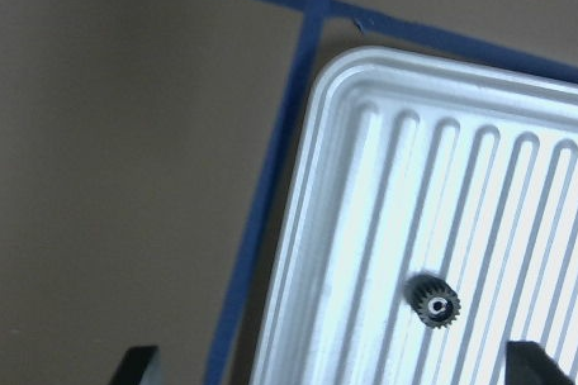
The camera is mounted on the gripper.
The gear seen at 436,303 is located 15 cm from the end effector's fingertips.
